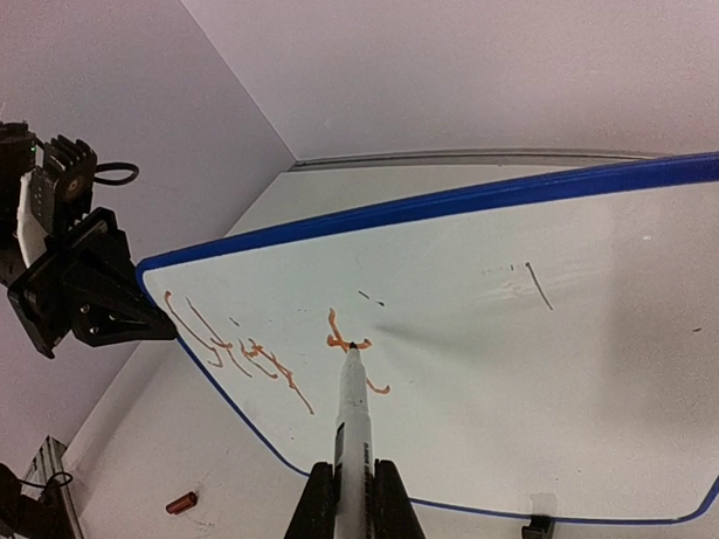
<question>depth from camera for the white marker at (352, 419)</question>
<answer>10.9 cm</answer>
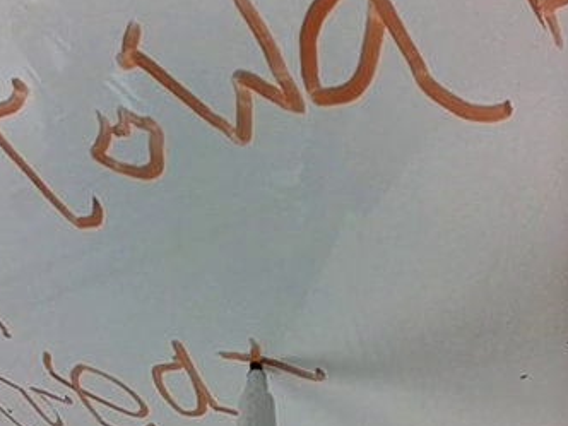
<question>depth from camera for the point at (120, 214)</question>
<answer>11.3 cm</answer>
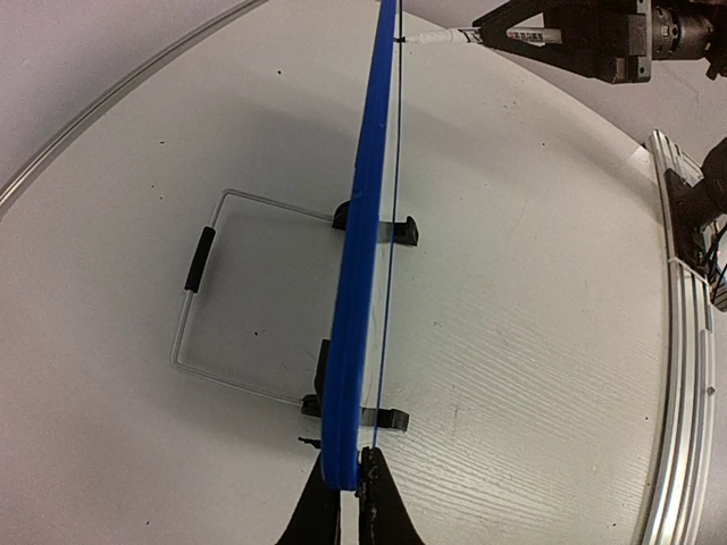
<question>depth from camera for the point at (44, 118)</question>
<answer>32.4 cm</answer>
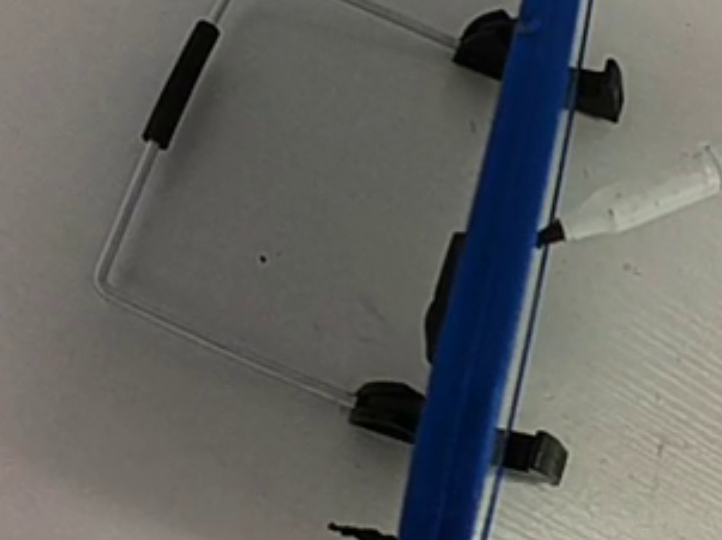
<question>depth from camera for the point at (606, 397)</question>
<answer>29.6 cm</answer>
